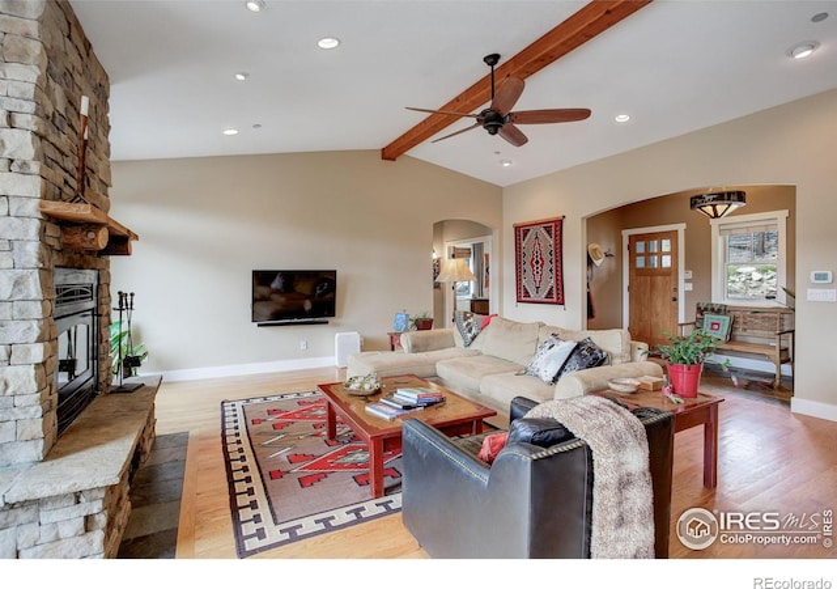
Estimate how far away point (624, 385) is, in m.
2.824
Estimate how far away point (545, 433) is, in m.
1.516
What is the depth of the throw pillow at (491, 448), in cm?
181.7
